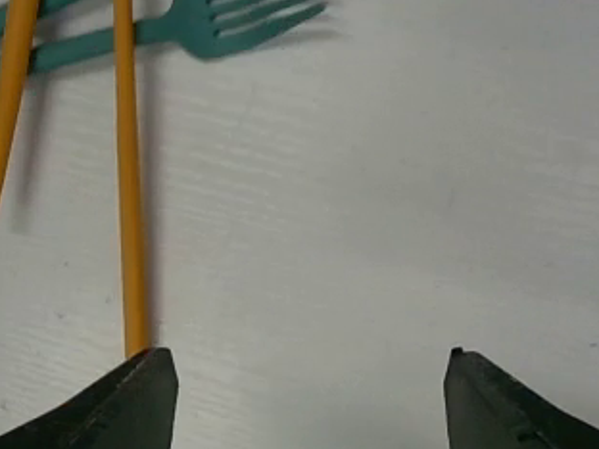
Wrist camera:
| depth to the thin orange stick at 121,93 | 23 centimetres |
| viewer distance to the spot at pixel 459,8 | 22 centimetres |
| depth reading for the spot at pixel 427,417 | 24 centimetres |
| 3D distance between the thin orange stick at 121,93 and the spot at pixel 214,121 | 3 centimetres |
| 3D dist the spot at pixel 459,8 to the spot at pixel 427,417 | 12 centimetres |
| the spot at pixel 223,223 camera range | 24 centimetres |
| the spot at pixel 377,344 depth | 24 centimetres |
